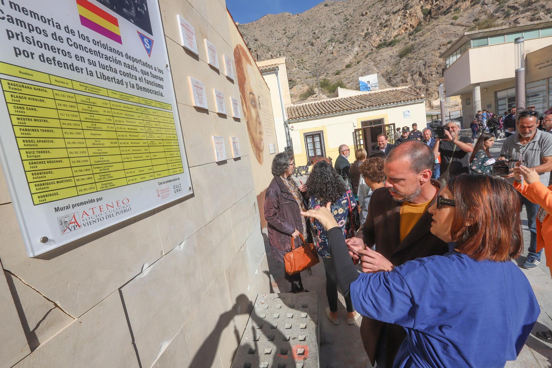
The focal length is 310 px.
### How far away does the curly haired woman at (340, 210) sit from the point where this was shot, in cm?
277.0 centimeters from the camera.

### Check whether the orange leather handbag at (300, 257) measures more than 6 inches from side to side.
Yes.

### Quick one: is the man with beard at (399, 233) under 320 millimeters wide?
No.

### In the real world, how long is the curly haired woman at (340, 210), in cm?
Estimated 144.2 centimeters.

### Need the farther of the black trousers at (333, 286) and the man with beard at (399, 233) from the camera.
Farther: the black trousers

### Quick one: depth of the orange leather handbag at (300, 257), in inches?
It's 108.2 inches away.

